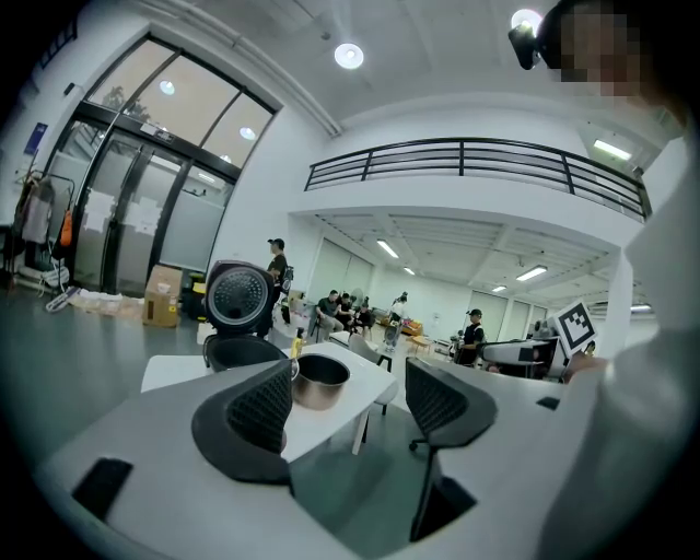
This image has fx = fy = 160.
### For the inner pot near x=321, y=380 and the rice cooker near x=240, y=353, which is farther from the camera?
Between the inner pot near x=321, y=380 and the rice cooker near x=240, y=353, the more distant from the lens is the inner pot.

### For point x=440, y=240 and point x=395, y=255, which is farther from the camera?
Between point x=440, y=240 and point x=395, y=255, the more distant from the lens is point x=395, y=255.

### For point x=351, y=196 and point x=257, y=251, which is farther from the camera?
Between point x=351, y=196 and point x=257, y=251, the more distant from the lens is point x=257, y=251.

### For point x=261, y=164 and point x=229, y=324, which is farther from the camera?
Between point x=261, y=164 and point x=229, y=324, the more distant from the lens is point x=261, y=164.

